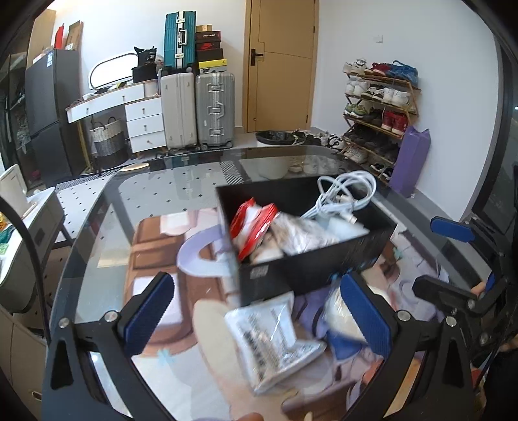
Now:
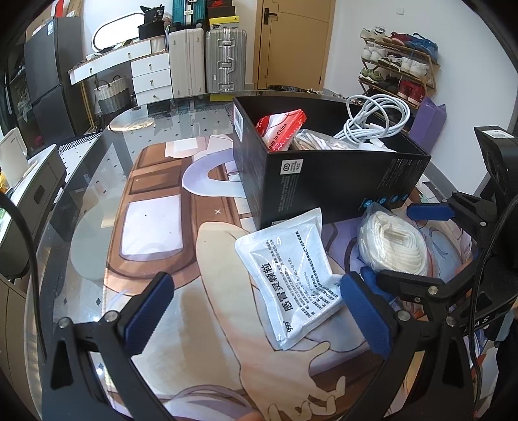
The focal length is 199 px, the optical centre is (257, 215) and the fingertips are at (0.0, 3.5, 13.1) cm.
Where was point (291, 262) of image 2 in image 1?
[266, 332]
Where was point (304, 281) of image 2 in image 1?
[276, 345]
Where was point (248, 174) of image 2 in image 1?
[231, 260]
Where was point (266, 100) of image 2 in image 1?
[246, 187]
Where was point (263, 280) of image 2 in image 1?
[245, 345]
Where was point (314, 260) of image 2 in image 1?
[284, 330]
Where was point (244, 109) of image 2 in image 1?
[224, 202]
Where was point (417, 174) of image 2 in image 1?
[385, 239]
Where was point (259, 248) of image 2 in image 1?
[242, 321]
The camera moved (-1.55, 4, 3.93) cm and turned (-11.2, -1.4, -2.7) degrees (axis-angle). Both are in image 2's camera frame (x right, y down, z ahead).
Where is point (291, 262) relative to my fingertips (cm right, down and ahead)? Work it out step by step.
Same point in image 1: (266, 332)
Lens distortion: noticeable, but triangulation still works here
Corrected for the turn = (266, 332) rotated by (11.2, 1.4, 2.7) degrees = (266, 285)
Disparity in x = 266 - 291 = -25 px
Pixels from centre = 266 - 257 = 9 px
Depth = (focal length * move right - pixels from centre * move ahead) / disparity = (199 * (-1.55) - 9 * 3.93) / (-25) = (-308.45 - 35.37) / (-25) = -343.82 / (-25) = 13.8 cm
Right of the camera = (x - centre x) * depth / focal length = (291 - 257) * 13.8 / 199 = 2.4 cm
Down from the camera = (y - centre y) * depth / focal length = (262 - 215) * 13.8 / 199 = 3.3 cm
From the fingertips = (right, down, depth) - fingertips = (2.4, 3.3, 13.8) - (0.0, 3.5, 13.1) = (2.4, -0.2, 0.7) cm
Would the fingertips close on that exact spot? maybe
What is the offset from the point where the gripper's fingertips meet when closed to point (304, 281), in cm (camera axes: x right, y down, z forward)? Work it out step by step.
Same point in image 1: (276, 345)
Lens distortion: noticeable, but triangulation still works here
Corrected for the turn = (276, 345) rotated by (11.2, 1.4, 2.7) degrees = (274, 296)
Disparity in x = 274 - 304 = -30 px
Pixels from centre = 274 - 257 = 17 px
Depth = (focal length * move right - pixels from centre * move ahead) / disparity = (199 * (-1.55) - 17 * 3.93) / (-30) = (-308.45 - 66.81) / (-30) = -375.26 / (-30) = 12.5 cm
Right of the camera: about 3.1 cm
Down from the camera: about 4.4 cm
From the fingertips = (right, down, depth) - fingertips = (3.1, 4.4, 12.5) - (0.0, 3.5, 13.1) = (3.1, 0.9, -0.6) cm
Would the fingertips close on that exact spot? maybe
